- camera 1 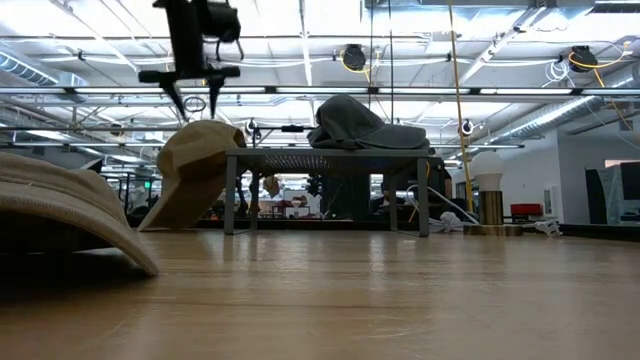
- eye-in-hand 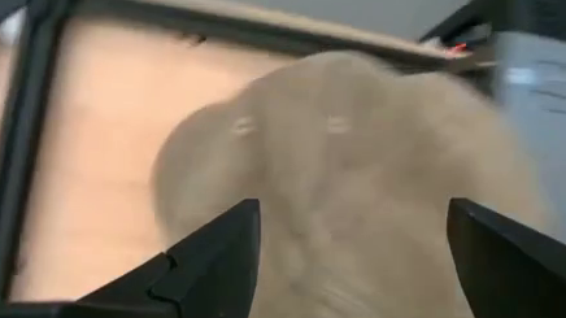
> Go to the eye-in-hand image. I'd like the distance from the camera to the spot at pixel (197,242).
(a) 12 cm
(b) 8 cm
(b) 8 cm
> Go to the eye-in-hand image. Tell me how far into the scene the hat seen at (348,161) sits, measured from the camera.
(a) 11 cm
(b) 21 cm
(b) 21 cm
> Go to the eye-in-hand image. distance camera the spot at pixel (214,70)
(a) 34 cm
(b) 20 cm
(a) 34 cm
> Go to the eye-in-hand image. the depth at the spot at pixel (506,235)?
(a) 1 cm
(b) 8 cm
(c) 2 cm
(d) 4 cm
(b) 8 cm
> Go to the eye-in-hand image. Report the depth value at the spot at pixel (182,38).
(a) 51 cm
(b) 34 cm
(b) 34 cm
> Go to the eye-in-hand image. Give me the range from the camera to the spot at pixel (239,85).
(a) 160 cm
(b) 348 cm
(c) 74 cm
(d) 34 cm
(d) 34 cm
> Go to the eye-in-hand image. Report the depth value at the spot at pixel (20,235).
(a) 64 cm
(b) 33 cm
(b) 33 cm
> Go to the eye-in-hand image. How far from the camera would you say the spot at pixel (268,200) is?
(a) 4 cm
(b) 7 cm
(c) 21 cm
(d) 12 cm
(c) 21 cm
